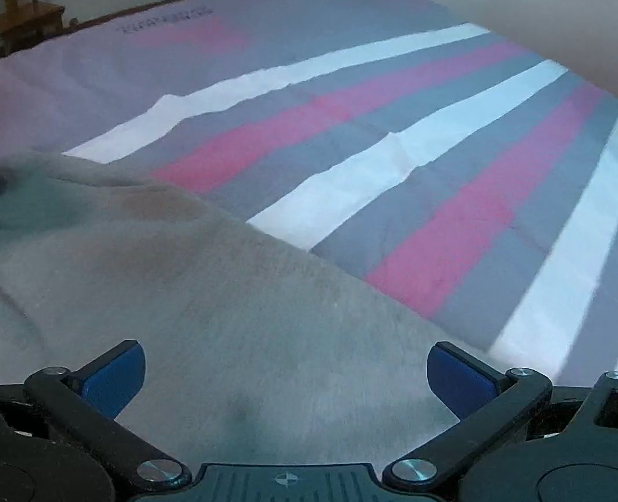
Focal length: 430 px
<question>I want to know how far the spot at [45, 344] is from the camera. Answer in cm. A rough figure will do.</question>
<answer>23</answer>
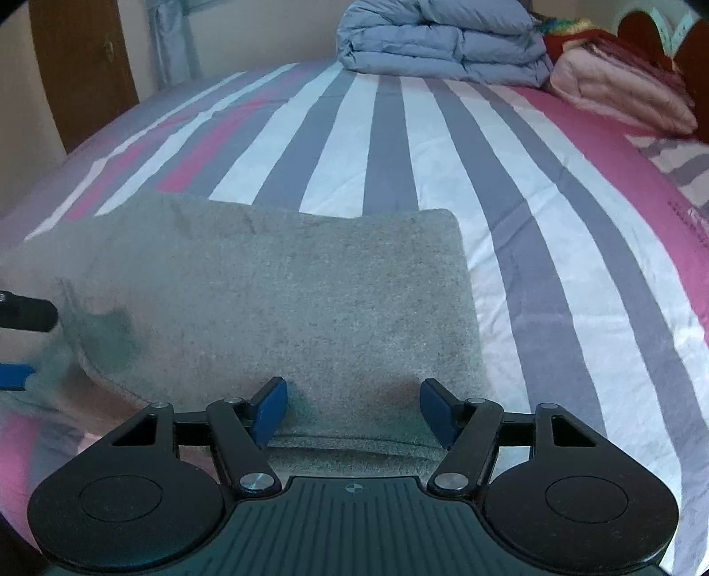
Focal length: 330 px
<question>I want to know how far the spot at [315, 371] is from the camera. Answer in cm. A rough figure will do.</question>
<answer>15</answer>
